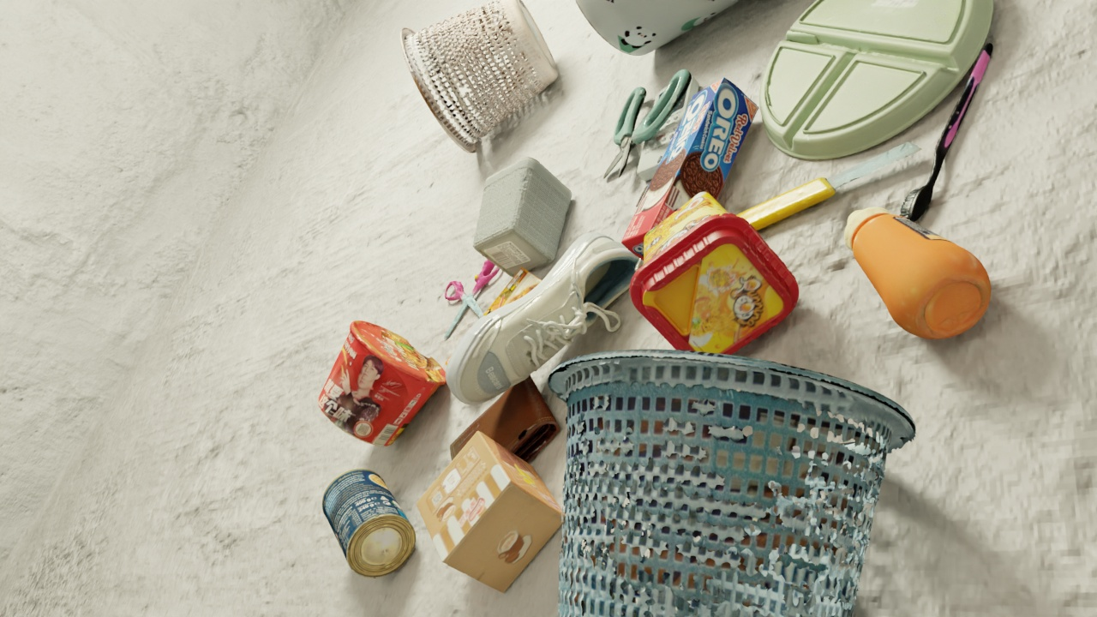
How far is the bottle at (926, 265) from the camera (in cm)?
58.2
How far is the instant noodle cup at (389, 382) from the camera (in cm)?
96.8
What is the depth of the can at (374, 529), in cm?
85.6
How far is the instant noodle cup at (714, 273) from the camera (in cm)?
69.0
